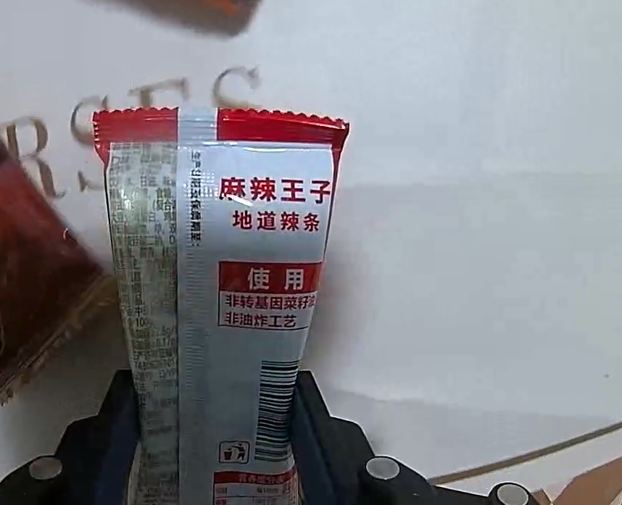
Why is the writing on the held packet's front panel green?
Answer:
It isn't green; the large characters on that panel are red, with some white on a red band.
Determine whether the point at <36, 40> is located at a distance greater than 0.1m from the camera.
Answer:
yes
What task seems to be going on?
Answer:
The gripper seems to be picking up or moving a snack packet over a pale surface.
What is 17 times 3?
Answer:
51
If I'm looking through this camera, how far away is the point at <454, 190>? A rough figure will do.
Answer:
0.19m
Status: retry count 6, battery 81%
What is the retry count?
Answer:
The retry count is 6.
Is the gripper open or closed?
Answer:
It is closed around a packet, with its fingers held apart by it.
